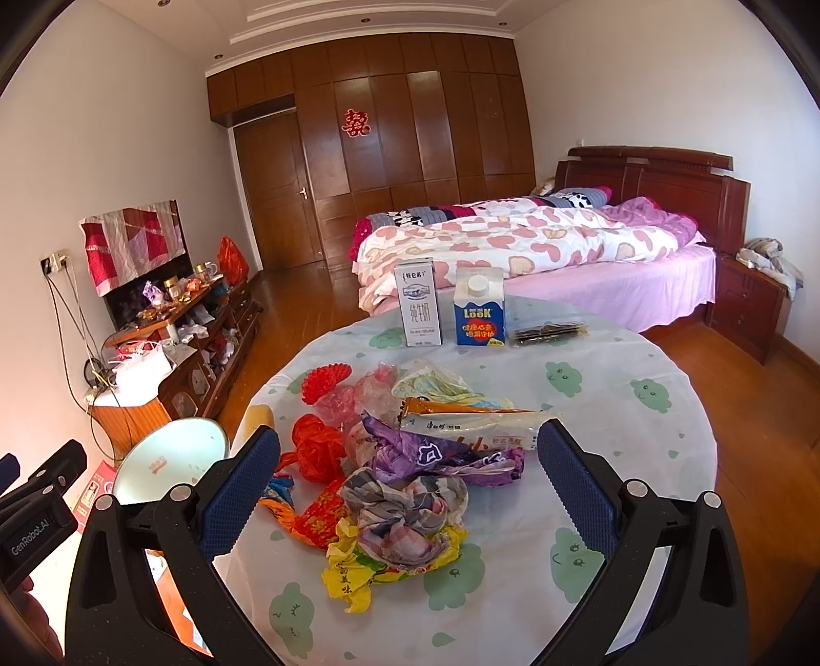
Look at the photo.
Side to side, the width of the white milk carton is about 5.4 cm.
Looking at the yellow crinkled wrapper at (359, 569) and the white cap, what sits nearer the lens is the yellow crinkled wrapper.
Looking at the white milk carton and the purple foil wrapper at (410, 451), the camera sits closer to the purple foil wrapper.
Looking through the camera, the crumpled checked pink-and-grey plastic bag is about 19.1 cm away.
